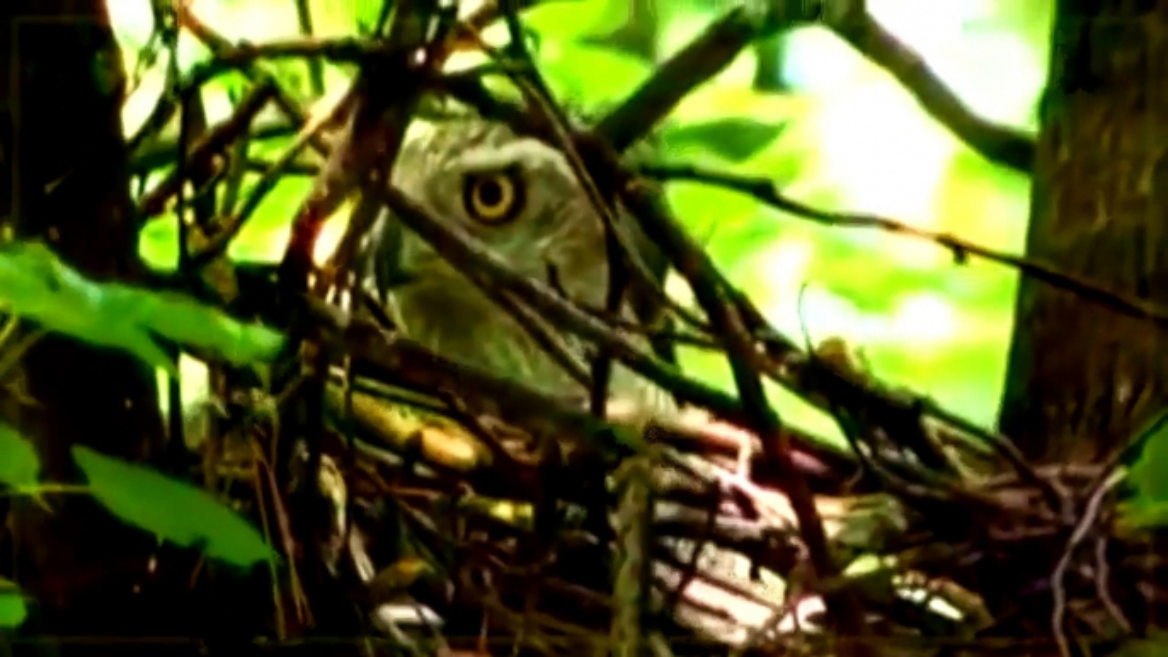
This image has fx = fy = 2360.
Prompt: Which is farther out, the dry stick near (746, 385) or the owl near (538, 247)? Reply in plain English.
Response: For the dry stick near (746, 385) versus the owl near (538, 247), the deeper object is the owl.

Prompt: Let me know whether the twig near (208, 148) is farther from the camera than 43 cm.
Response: yes

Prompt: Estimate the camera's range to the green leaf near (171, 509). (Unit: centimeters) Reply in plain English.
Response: The distance from the camera to the green leaf near (171, 509) is 86.8 cm.

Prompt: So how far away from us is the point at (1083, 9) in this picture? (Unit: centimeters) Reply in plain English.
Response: The z-distance from the camera to the point at (1083, 9) is 120.5 cm.

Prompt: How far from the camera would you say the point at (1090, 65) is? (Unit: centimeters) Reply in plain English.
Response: The camera sees the point at (1090, 65) at a depth of 119.5 cm.

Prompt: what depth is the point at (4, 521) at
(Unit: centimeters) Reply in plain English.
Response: In camera coordinates, the point at (4, 521) has a depth of 100.7 cm.

